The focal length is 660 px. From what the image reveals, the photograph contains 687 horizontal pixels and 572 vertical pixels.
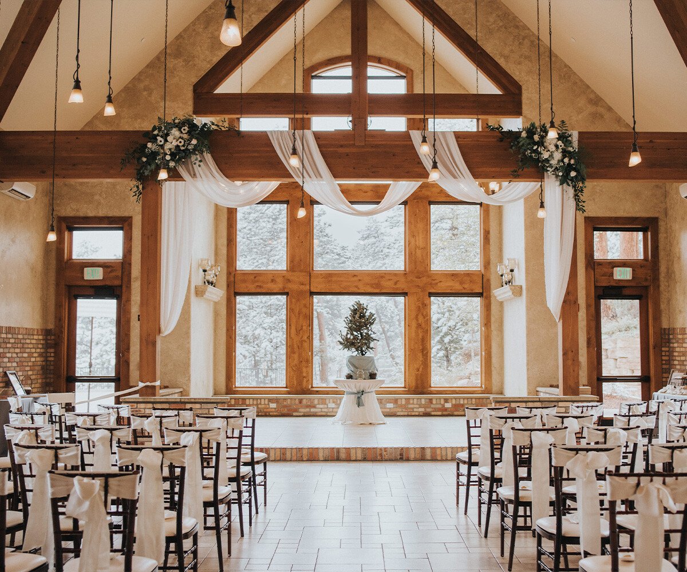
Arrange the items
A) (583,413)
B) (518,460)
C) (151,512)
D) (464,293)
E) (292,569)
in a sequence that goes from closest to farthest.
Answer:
(151,512)
(292,569)
(518,460)
(583,413)
(464,293)

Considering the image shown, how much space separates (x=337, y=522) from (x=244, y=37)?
25.8 ft

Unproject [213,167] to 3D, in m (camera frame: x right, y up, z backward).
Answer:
(-1.68, 1.53, -8.53)

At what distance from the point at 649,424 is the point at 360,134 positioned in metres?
5.00

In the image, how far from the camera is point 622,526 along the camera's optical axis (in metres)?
3.99

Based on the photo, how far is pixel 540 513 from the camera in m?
4.46

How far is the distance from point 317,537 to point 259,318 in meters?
7.99

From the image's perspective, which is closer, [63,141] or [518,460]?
[518,460]

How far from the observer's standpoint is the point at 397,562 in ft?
15.0

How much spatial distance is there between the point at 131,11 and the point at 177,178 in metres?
2.51

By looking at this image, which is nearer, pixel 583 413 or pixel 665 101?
pixel 583 413

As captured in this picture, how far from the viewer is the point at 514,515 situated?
461cm

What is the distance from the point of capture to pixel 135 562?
132 inches

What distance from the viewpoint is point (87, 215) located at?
11.2m

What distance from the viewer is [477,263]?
12977 millimetres

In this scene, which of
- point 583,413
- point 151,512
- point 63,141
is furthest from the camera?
point 63,141

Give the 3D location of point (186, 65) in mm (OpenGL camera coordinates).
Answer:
(-2518, 3536, -10594)

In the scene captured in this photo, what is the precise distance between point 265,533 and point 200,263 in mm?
6966

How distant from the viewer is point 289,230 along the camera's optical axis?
1294 centimetres

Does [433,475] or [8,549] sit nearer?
[8,549]

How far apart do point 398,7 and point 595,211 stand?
16.6ft

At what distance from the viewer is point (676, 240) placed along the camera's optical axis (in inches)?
441

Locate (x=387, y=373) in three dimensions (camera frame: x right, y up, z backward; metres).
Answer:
(0.85, -1.70, -12.90)
